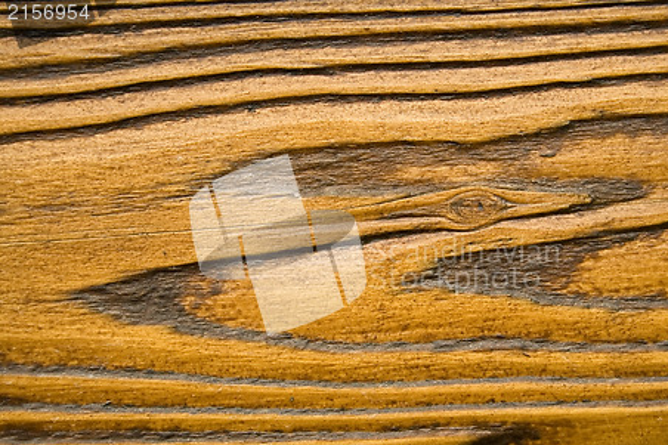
Q: From this vantage point, how far off is the wood knot?
A: 20.6 cm
Q: What's the z-distance of the spot at pixel x=265, y=422 from the camera?
A: 20.6 cm
Q: Say the depth of the spot at pixel x=421, y=70.
A: 21.0 cm
Q: What's the camera depth reading for the spot at pixel x=334, y=404?
A: 20.6 cm
Q: Please compute the straight-line distance between the spot at pixel x=334, y=404 and the wood knot located at x=476, y=207.
A: 5.4 cm
